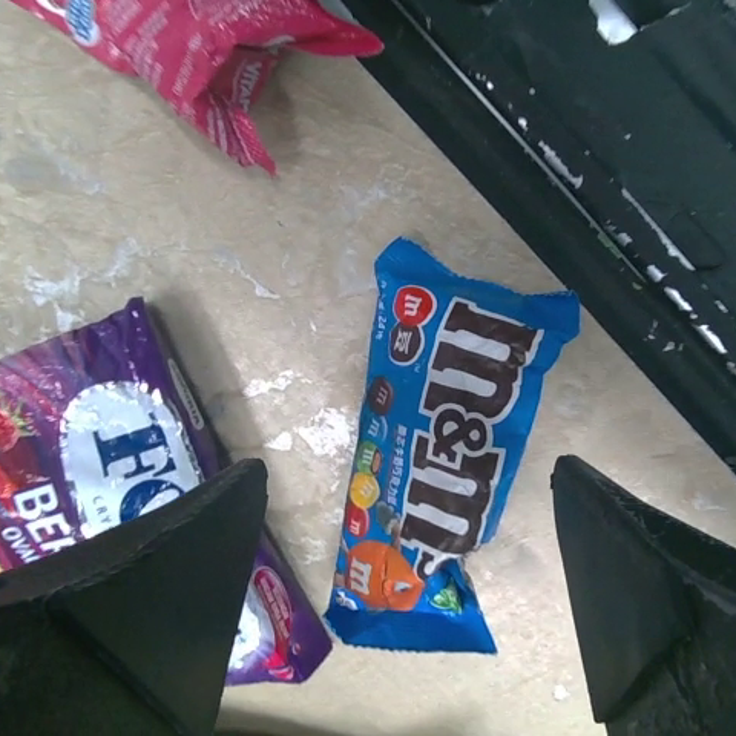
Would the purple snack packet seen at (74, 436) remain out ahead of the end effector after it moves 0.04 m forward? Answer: Nope.
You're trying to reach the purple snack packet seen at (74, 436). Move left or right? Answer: Left.
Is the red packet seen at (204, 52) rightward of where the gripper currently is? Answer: Nope.
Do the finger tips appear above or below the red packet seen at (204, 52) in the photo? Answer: Below.
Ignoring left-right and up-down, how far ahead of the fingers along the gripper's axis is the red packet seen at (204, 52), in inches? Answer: 2.9 in.
